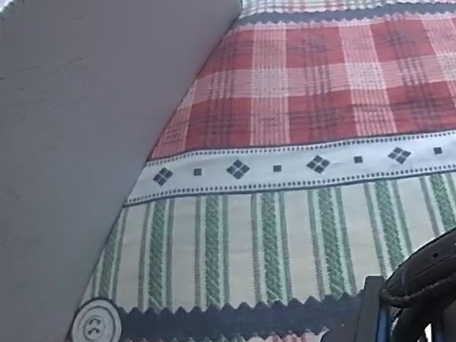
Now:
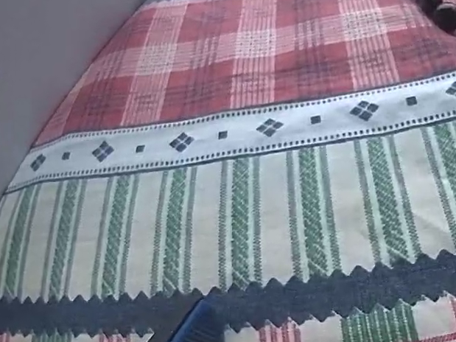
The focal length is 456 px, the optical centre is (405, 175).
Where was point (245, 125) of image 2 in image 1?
[376, 152]
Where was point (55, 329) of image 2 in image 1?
[221, 335]
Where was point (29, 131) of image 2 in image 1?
[144, 145]
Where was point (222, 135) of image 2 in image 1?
[357, 159]
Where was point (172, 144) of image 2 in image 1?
[309, 166]
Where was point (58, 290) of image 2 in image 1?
[217, 298]
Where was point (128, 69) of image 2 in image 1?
[243, 91]
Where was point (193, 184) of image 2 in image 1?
[340, 203]
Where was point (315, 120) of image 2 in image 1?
[437, 151]
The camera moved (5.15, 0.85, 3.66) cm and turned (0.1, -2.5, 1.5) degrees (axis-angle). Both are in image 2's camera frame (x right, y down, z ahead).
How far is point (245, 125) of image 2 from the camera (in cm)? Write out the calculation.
Match in image 1: (376, 152)
Lens distortion: too large to triangulate
Depth: about 14.9 cm
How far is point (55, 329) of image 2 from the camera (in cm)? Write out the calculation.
Match in image 1: (221, 335)
Lens distortion: too large to triangulate
Depth: about 10.1 cm
